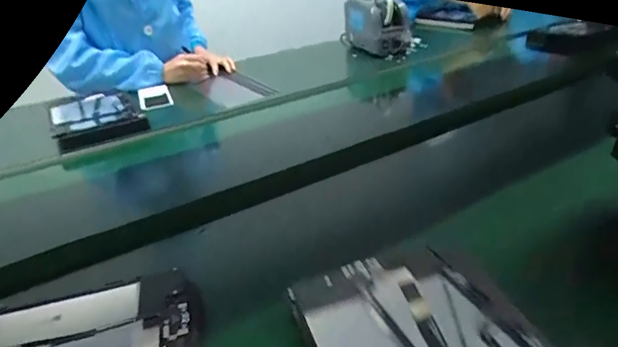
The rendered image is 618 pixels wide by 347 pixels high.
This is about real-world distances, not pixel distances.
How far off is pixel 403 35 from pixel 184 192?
0.727 m

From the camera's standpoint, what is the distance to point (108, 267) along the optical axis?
0.526m

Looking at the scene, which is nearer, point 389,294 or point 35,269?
point 389,294

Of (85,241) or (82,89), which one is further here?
(82,89)

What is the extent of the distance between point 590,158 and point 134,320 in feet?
1.830

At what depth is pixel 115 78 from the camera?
1037 mm

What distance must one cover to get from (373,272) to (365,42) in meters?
1.001

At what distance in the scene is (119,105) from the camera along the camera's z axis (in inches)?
35.79

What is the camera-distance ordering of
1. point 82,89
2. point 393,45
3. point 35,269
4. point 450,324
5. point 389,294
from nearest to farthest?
point 450,324 < point 389,294 < point 35,269 < point 82,89 < point 393,45

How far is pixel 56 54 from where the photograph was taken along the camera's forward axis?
104.8 centimetres

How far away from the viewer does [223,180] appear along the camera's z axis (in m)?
1.402

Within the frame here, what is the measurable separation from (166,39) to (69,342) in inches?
34.82

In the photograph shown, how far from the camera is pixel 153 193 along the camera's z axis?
116.1 cm

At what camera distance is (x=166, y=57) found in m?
1.122

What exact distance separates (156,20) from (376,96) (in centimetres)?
61.4

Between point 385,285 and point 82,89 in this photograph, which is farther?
point 82,89

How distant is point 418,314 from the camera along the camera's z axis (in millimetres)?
357

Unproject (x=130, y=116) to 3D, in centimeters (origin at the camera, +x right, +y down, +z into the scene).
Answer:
(-34.0, -10.8, 83.8)

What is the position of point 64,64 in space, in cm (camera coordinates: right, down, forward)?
(-57.2, -25.5, 103.0)

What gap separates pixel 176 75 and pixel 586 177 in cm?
89.1

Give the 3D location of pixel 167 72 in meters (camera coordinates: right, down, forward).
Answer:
(-0.359, -0.258, 1.120)

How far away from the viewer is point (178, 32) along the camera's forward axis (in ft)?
3.666

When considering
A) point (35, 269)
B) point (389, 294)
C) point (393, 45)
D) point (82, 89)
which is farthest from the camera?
point (393, 45)
